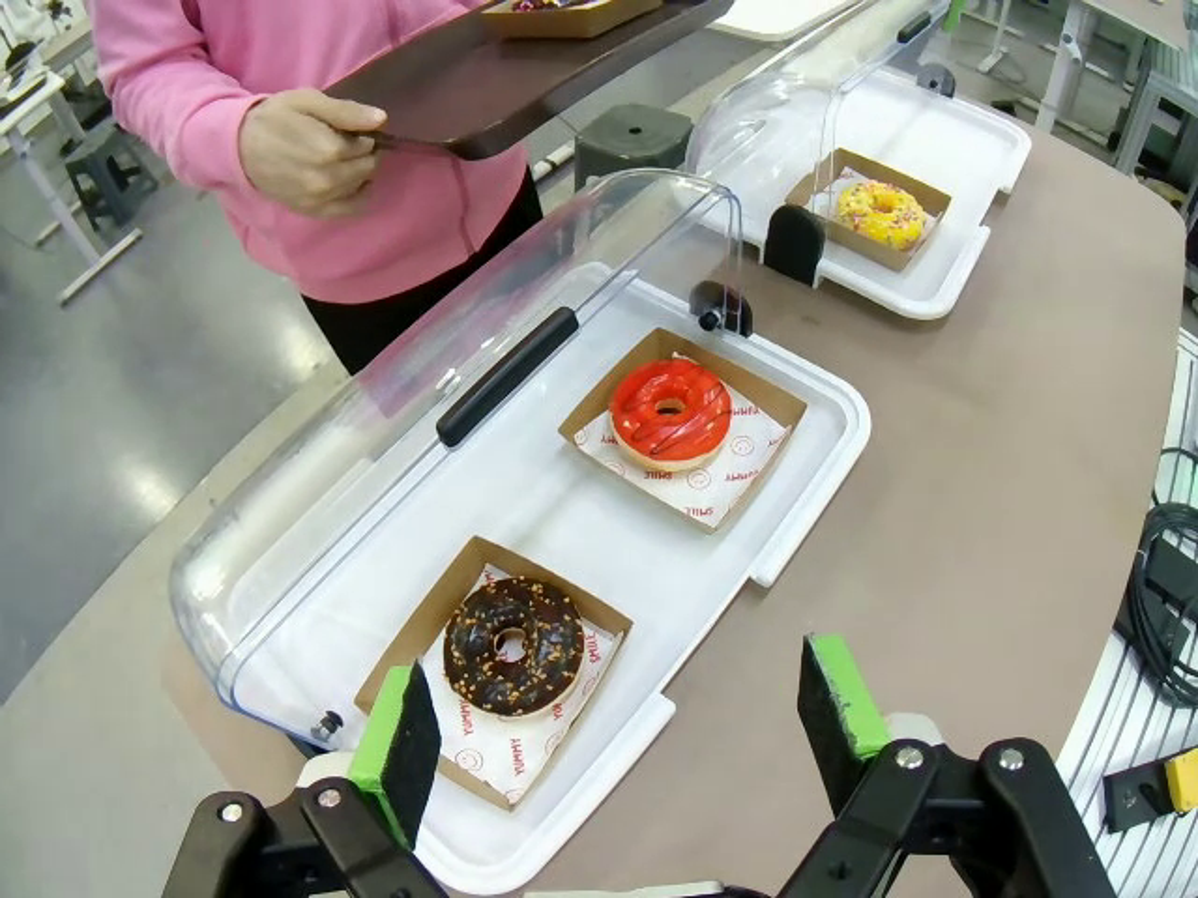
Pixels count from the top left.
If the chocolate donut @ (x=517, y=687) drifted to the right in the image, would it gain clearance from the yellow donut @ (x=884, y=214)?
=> no
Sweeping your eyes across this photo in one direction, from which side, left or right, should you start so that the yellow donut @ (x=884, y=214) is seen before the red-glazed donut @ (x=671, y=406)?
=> right
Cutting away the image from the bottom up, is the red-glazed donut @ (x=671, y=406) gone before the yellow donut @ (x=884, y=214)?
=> yes
